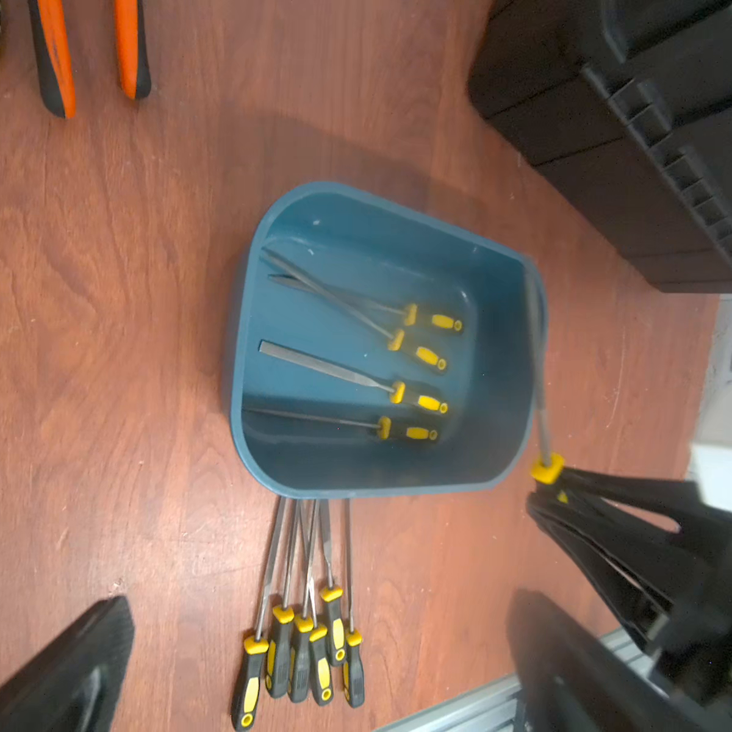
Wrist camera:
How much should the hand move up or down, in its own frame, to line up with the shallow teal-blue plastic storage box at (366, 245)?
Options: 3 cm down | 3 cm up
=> 3 cm up
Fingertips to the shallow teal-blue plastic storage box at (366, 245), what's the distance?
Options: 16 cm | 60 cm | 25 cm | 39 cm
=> 25 cm
